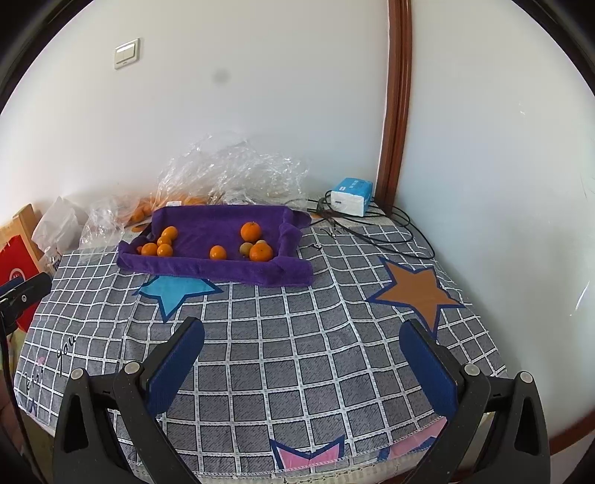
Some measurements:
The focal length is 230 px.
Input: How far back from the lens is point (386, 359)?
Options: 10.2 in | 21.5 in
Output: 10.2 in
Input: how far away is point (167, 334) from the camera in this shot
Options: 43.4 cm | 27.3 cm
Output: 27.3 cm
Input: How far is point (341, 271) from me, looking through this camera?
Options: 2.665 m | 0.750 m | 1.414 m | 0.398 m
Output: 0.398 m
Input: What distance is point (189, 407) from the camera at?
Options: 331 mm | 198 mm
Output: 198 mm
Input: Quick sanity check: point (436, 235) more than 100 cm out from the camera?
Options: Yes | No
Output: No
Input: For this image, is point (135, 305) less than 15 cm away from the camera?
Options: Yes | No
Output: No
